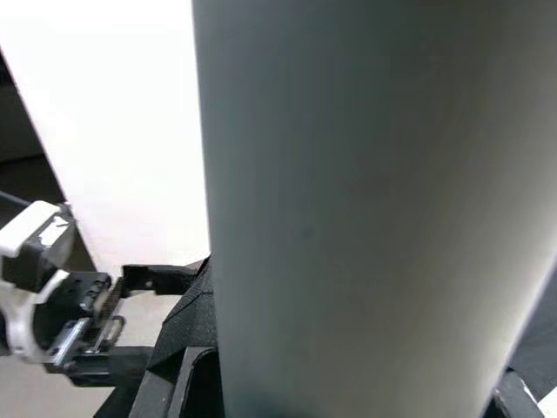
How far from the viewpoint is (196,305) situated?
0.072m

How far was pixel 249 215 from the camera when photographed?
0.050 m

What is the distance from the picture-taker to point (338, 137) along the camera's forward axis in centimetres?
4.1

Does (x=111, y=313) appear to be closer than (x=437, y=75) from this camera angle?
No

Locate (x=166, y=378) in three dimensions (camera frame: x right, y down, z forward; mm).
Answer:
(-19, 30, 62)

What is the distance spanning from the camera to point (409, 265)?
4.6 cm

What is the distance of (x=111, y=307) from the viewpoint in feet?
0.800

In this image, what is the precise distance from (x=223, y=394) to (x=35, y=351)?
213mm

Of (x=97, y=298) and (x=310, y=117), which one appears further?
(x=97, y=298)

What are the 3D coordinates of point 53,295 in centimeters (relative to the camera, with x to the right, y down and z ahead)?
(-14.4, 5.7, 22.7)

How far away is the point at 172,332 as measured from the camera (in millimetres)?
68

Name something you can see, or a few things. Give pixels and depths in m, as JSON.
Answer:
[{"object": "upright leg", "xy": [348, 219], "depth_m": 0.045}]

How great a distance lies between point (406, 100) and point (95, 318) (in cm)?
25.2

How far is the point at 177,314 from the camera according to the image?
72mm

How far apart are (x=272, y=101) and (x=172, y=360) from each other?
4.9 centimetres

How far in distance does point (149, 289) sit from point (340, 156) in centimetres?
25.6

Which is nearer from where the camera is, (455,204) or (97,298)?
(455,204)

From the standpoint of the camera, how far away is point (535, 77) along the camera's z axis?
3.9 cm
